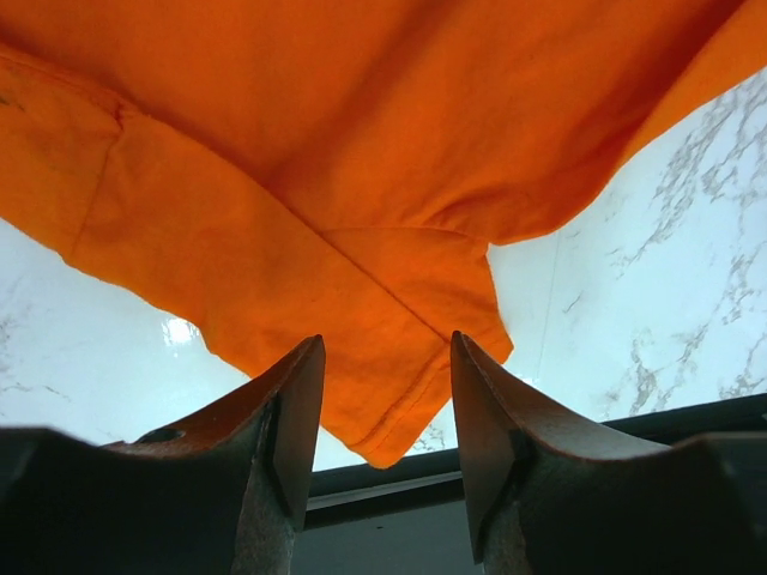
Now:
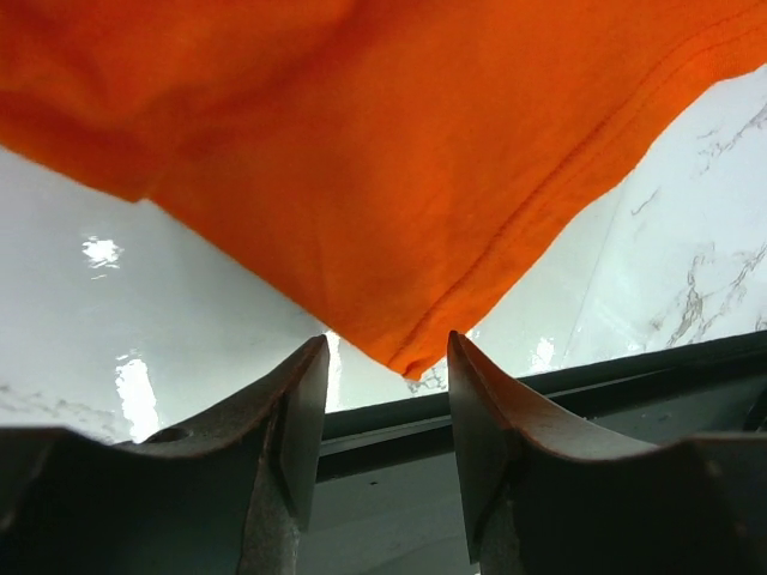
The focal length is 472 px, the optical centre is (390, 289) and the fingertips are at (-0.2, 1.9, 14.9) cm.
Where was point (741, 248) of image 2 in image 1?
[677, 331]
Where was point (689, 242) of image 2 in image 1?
[624, 329]
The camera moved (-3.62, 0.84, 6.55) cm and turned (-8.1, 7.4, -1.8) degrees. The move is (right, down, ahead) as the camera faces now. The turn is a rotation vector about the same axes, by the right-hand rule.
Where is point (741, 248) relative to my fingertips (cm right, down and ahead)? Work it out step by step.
In image 1: (677, 331)
Lens distortion: small
Without the rotation = (677, 331) rotated by (8.1, -7.4, 1.8) degrees = (598, 271)
Shift in x = 598 − 741 = -143 px
Pixels from centre = 598 − 390 = 208 px
Depth = (focal length × move right − pixels from centre × move ahead) / shift = (472 × (-3.62) − 208 × 6.55) / (-143) = (-1708.64 − 1362.4) / (-143) = -3071.04 / (-143) = 21.5 cm
Right of the camera ≈ 16.3 cm
Down from the camera ≈ -1.9 cm
From the fingertips = (right, down, depth) − fingertips = (16.3, -1.9, 21.5) − (-0.2, 1.9, 14.9) = (16.5, -3.8, 6.6) cm
Between the fingers? no
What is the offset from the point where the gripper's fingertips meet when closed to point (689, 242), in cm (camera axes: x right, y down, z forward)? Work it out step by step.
In image 1: (624, 329)
Lens distortion: small
Without the rotation = (624, 329) rotated by (8.1, -7.4, 1.8) degrees = (551, 268)
Shift in x = 551 − 689 = -138 px
Pixels from centre = 551 − 390 = 161 px
Depth = (focal length × move right − pixels from centre × move ahead) / shift = (472 × (-3.62) − 161 × 6.55) / (-138) = (-1708.64 − 1054.55) / (-138) = -2763.19 / (-138) = 20.0 cm
Right of the camera ≈ 12.9 cm
Down from the camera ≈ -2.0 cm
From the fingertips = (right, down, depth) − fingertips = (12.9, -2.0, 20.0) − (-0.2, 1.9, 14.9) = (13.1, -3.9, 5.1) cm
Between the fingers? no
